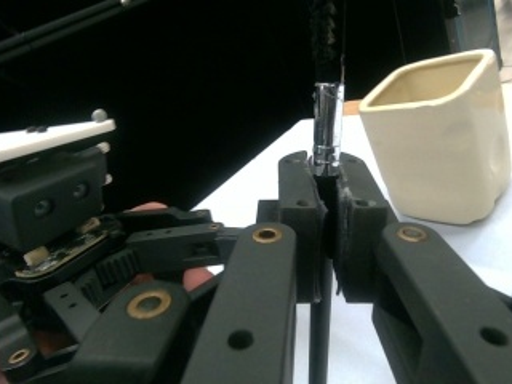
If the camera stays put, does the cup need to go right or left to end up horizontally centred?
left
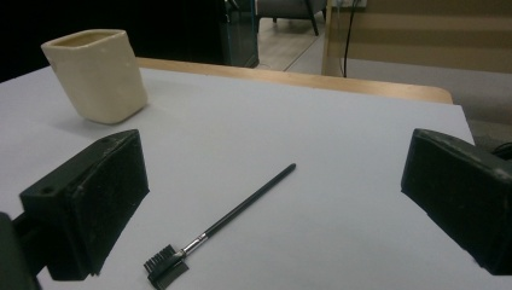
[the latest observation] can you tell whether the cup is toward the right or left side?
left
